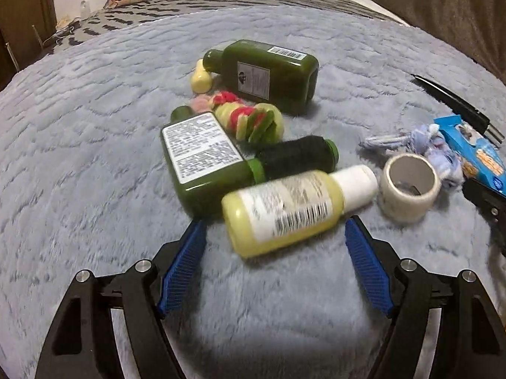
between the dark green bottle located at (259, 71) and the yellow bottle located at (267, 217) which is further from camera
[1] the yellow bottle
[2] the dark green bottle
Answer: 2
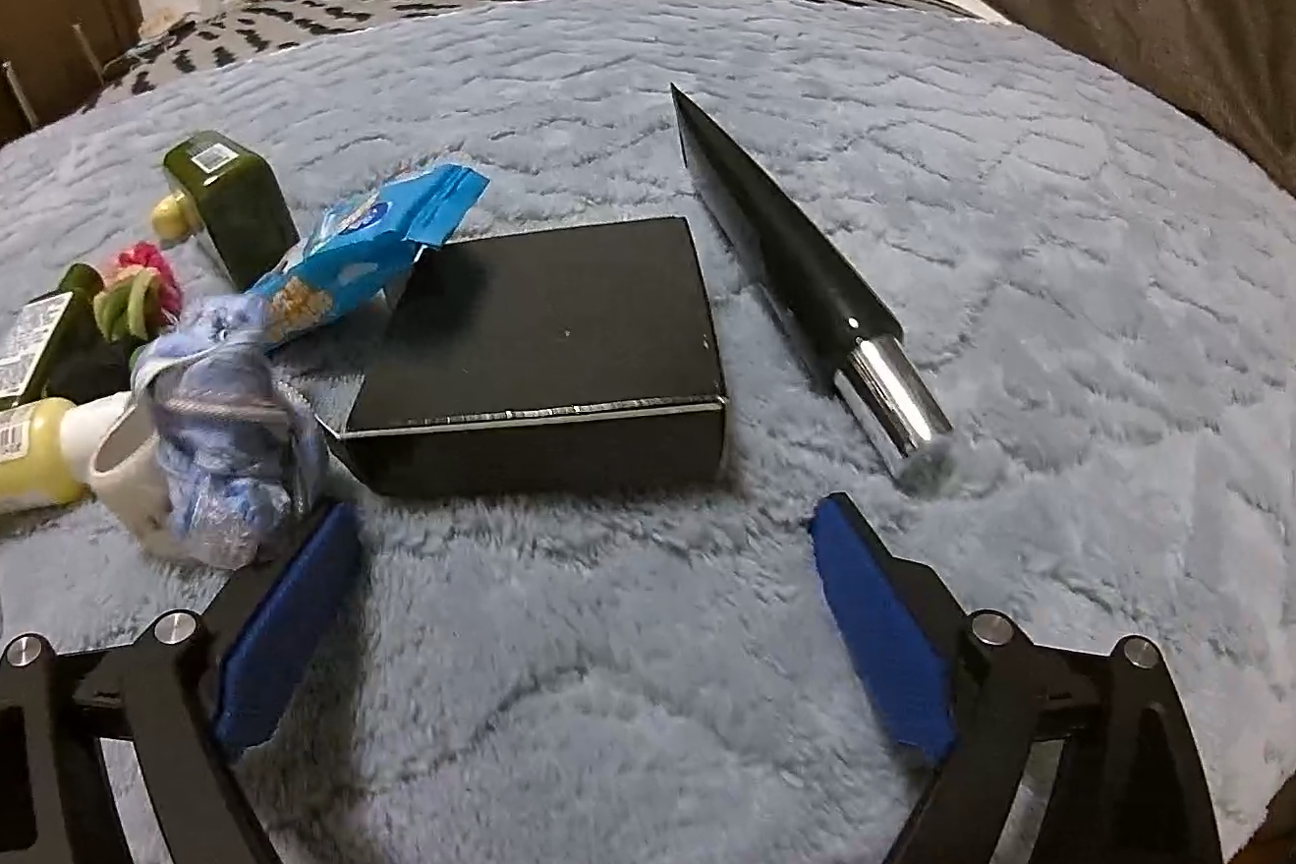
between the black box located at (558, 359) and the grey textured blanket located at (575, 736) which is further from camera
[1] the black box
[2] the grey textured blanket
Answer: 1
